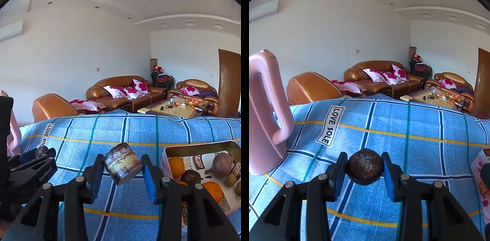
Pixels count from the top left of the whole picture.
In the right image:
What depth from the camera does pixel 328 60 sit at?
1862 millimetres

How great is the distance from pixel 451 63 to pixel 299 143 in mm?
4268

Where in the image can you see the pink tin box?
(478,167)

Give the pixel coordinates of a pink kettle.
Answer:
(253,114)

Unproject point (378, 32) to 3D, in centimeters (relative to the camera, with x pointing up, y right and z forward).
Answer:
(233.2, 25.9, 231.9)

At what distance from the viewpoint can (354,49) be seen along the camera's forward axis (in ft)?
7.003

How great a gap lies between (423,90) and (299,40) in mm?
2292

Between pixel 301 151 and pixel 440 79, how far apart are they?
378.2 centimetres

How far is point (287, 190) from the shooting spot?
0.051 m

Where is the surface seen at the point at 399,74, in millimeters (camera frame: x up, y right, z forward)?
(1137, 753, 2595)

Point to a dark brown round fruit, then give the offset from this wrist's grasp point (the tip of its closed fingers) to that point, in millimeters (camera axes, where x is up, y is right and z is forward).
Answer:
(365, 168), offset (-1, 4, -32)

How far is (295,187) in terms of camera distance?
5.9cm

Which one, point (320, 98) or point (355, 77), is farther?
point (355, 77)

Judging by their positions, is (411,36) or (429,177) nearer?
(429,177)

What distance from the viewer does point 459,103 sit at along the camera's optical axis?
1367 mm

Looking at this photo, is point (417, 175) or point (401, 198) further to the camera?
point (417, 175)

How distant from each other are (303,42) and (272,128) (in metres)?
2.083

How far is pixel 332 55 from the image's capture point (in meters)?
1.874

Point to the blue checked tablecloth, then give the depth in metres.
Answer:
[385, 120], 0.227 metres

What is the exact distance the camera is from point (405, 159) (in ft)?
0.597

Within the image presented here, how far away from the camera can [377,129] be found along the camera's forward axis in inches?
8.61
